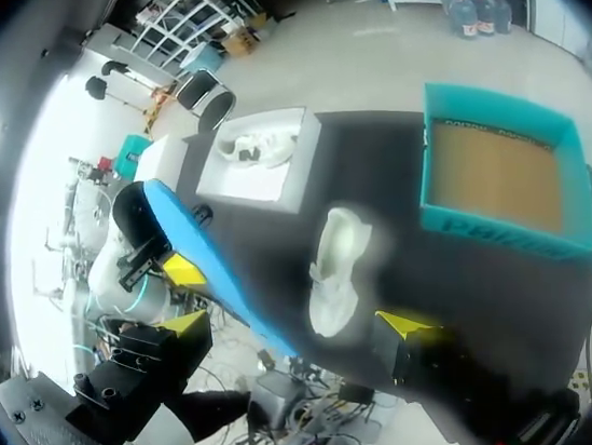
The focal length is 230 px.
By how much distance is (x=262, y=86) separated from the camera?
82.66 inches

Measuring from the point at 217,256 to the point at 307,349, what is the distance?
500mm

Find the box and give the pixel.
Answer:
[495,177]

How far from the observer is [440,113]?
426 millimetres

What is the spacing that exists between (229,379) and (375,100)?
2476 millimetres

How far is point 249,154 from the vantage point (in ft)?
2.281

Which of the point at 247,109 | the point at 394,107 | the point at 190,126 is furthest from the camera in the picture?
the point at 190,126

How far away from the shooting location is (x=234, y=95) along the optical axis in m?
1.379

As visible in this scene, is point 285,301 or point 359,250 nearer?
point 359,250

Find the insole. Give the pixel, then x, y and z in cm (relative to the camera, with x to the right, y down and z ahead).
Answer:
[215,268], at (-5.7, 3.2, 15.1)

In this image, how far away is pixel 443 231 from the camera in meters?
0.417

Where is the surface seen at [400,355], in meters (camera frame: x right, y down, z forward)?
(0.042, 0.053, 0.073)

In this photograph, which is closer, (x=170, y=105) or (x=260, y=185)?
(x=260, y=185)

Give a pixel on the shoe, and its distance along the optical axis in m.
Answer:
(333,264), 0.462 m

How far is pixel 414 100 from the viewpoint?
125.7 cm

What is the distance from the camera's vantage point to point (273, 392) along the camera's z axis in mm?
990

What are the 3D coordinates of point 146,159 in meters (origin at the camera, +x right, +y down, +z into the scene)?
(-0.862, -0.373, 1.074)

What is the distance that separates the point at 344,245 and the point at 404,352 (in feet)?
1.335

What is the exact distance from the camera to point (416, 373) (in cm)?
5.9

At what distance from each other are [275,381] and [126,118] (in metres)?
4.558
